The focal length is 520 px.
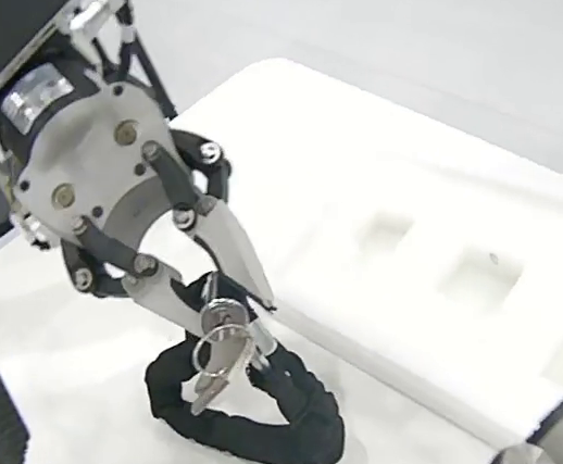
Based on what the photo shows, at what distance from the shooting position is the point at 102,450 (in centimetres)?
41.4

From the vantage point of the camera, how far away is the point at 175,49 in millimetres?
2269

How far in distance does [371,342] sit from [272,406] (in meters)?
0.09

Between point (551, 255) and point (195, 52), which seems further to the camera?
point (195, 52)

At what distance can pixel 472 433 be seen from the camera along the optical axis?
343 millimetres

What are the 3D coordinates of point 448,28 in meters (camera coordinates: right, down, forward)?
(0.543, -0.672, 1.829)

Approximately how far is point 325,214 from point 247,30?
75.14 inches

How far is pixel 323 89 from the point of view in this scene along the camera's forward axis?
0.66 metres

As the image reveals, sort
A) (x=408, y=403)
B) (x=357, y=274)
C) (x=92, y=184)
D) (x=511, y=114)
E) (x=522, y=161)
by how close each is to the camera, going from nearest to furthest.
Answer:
(x=92, y=184)
(x=408, y=403)
(x=357, y=274)
(x=522, y=161)
(x=511, y=114)

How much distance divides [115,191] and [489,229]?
0.31 metres

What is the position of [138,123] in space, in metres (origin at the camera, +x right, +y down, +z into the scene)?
(-0.064, -0.047, 0.234)

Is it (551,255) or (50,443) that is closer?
(551,255)

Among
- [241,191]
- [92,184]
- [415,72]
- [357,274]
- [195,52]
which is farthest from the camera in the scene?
[195,52]

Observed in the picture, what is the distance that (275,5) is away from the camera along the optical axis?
2297 millimetres

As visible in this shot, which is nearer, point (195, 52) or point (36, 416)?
point (36, 416)

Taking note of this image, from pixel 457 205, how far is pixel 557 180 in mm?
81

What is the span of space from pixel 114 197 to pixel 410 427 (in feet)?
0.87

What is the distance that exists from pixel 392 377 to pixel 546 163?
3.672 feet

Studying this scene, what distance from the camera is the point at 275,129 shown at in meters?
0.64

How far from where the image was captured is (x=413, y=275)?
16.25 inches

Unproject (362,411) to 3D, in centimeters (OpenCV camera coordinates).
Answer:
(5.9, 13.5, 37.9)

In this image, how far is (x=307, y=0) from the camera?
2.25 metres

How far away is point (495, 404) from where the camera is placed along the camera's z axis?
1.062 ft
